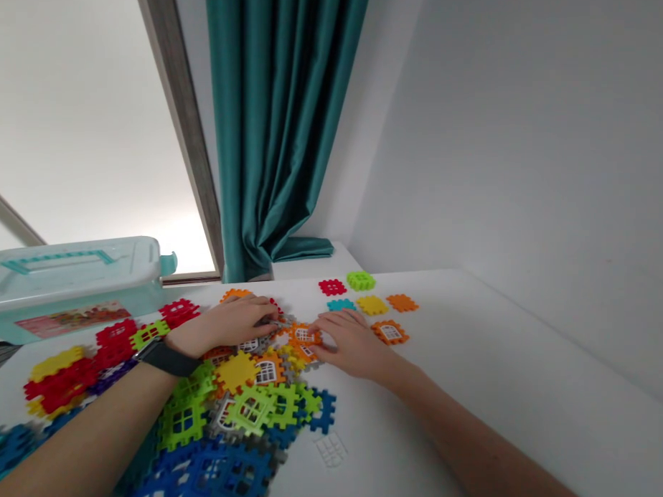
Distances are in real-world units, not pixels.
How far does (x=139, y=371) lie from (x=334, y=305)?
0.320 meters

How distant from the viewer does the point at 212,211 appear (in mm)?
907

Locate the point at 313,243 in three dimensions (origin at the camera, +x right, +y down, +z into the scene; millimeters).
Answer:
(-98, -34, 1151)

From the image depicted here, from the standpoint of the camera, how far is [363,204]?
1.114 metres

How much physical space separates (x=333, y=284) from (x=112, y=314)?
41.4 centimetres

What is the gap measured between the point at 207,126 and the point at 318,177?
0.430 m

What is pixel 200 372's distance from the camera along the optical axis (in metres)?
0.279

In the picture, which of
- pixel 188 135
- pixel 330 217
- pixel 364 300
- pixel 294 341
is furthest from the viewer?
pixel 330 217

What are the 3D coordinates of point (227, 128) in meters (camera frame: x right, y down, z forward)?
(-0.297, -0.455, 0.603)

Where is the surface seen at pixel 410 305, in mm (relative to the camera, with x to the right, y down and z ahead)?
(161, 157, 495)

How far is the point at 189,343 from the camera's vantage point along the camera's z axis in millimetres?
240

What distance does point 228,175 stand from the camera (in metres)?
0.692

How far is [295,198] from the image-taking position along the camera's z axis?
2.850 ft

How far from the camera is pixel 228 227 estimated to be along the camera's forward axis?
0.839 m

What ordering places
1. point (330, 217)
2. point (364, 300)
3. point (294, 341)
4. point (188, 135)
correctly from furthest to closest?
1. point (330, 217)
2. point (188, 135)
3. point (364, 300)
4. point (294, 341)

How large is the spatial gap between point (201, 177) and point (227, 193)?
0.196 meters

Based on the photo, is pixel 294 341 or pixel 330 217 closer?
pixel 294 341

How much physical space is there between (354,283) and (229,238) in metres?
0.623

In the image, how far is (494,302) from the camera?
571 mm

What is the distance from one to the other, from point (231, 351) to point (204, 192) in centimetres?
82.1

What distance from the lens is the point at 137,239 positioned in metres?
0.398

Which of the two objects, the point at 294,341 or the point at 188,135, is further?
the point at 188,135
